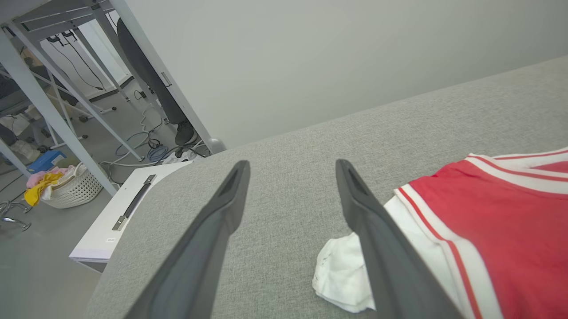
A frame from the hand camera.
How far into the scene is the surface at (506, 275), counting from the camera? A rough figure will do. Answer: Approximately 119 mm
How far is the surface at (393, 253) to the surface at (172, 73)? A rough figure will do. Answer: Approximately 577 mm
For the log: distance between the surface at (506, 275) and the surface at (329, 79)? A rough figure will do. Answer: Approximately 492 mm
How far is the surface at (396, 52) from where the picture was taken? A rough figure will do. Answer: Approximately 501 mm
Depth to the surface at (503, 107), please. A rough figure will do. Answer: Approximately 260 mm
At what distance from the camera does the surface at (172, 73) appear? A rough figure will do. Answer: Approximately 508 mm
